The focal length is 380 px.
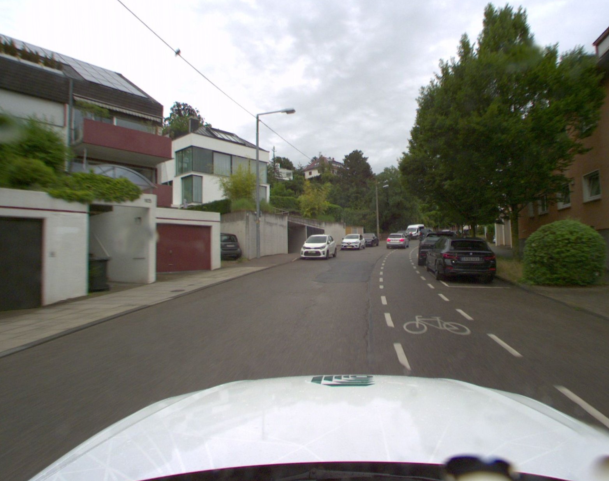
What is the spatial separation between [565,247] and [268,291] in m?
8.29

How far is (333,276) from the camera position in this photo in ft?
45.2

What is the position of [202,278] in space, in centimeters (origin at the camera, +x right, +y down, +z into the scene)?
(-356, 131, 1383)

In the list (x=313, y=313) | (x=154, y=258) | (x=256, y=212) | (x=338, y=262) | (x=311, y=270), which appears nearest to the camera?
(x=313, y=313)

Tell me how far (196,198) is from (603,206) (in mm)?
33675

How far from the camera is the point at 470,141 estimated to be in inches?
479

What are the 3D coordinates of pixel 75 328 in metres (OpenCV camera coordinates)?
(-3.69, 1.41, 6.54)

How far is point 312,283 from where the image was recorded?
12.0 metres

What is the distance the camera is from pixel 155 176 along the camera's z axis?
75.3 ft

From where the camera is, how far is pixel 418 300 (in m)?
8.67

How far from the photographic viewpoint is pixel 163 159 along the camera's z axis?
21.6m

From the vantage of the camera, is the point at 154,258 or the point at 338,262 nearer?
the point at 154,258

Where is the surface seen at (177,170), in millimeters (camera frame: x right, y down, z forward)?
(-13108, -7238, 40839)

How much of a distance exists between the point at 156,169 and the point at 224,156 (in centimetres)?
1945

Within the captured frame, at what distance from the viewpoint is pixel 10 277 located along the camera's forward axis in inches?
371

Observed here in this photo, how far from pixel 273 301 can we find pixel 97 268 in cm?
520

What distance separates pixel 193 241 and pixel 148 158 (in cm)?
665

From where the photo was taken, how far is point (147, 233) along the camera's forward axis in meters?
13.2

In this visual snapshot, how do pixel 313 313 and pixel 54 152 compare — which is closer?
pixel 313 313

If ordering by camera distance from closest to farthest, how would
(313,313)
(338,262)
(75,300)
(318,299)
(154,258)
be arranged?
(313,313), (318,299), (75,300), (154,258), (338,262)

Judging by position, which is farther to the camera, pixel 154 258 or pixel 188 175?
pixel 188 175

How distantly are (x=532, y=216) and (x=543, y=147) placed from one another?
903cm

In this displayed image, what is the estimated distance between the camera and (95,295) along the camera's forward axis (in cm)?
1027
